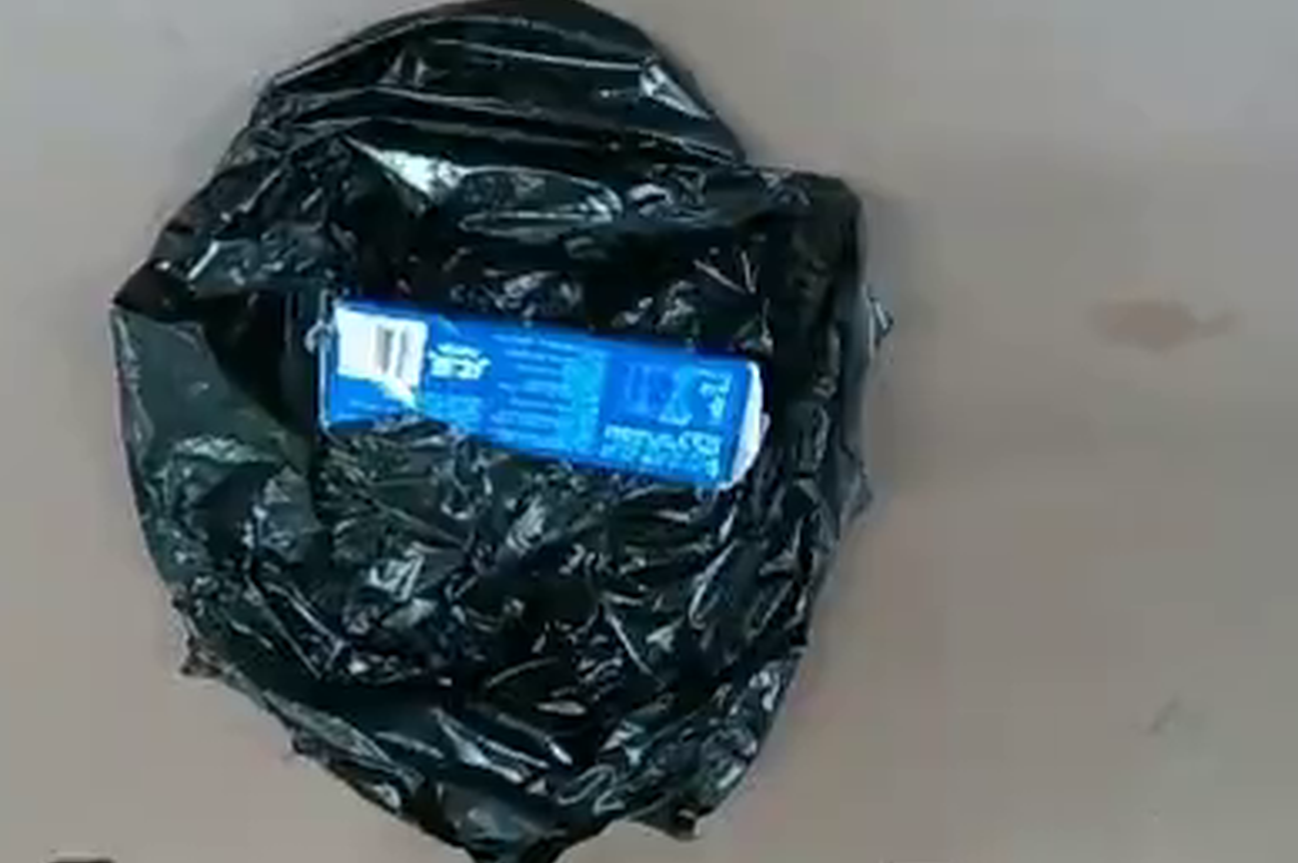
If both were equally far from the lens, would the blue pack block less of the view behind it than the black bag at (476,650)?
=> yes
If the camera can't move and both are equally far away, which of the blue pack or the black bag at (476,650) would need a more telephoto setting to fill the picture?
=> the blue pack
